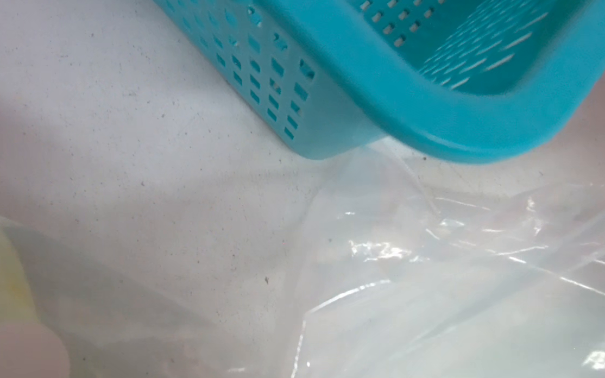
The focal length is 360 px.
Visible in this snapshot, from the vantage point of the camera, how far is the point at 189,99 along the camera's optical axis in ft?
0.564

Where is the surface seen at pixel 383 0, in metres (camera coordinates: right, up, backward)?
(0.045, 0.098, -0.224)

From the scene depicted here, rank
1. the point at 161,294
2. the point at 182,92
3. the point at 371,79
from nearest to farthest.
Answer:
the point at 371,79, the point at 161,294, the point at 182,92

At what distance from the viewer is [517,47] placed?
0.111 metres

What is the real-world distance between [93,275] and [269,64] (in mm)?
102

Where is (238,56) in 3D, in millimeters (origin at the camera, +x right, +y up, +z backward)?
(-25, 46, -142)

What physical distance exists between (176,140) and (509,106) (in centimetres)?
12.9

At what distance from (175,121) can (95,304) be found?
0.269 ft

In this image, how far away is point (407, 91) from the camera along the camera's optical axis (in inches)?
3.04

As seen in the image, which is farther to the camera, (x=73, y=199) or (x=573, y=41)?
(x=73, y=199)

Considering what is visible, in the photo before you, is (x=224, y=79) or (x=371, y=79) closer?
(x=371, y=79)

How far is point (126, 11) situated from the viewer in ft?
0.580

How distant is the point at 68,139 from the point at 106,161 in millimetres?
18

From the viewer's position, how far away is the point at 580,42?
0.096 m

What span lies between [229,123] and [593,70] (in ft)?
0.425

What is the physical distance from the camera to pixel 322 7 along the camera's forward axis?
0.255 ft

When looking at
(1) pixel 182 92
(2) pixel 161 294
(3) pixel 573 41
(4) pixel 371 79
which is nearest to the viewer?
(4) pixel 371 79

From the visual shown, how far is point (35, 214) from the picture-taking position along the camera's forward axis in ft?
0.450

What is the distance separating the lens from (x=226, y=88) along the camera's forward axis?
0.589 feet

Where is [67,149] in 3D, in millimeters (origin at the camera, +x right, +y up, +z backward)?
(-100, 15, -149)

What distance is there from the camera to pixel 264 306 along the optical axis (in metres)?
0.153

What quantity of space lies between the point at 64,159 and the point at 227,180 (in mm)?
69

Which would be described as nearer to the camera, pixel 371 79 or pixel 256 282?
pixel 371 79
